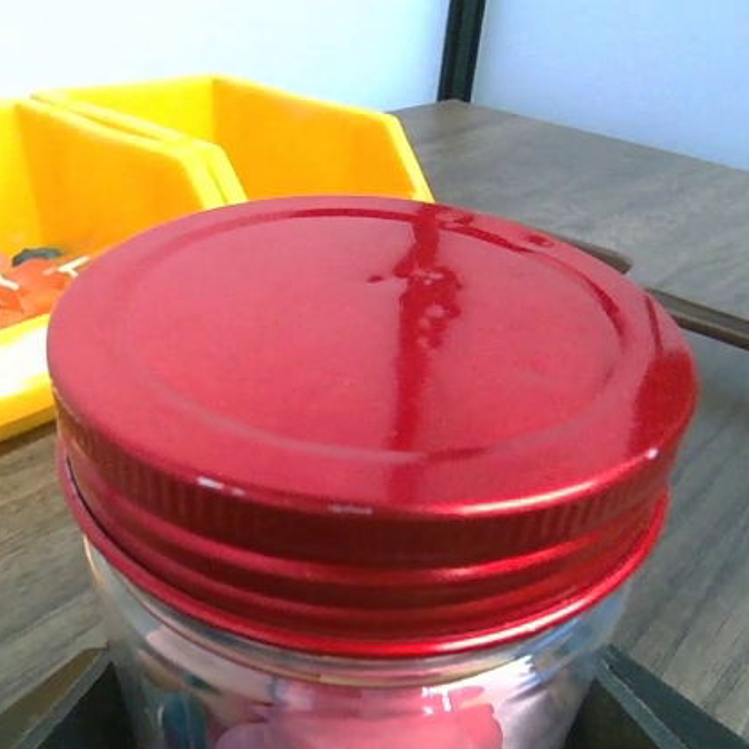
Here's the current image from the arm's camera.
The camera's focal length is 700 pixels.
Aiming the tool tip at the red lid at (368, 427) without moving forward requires 0.001 m to the right and 0.050 m up.
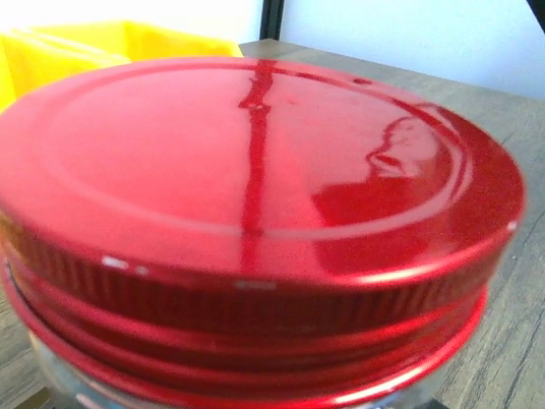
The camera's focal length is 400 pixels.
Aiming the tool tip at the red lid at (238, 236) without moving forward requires 0.001 m to the right and 0.053 m up.
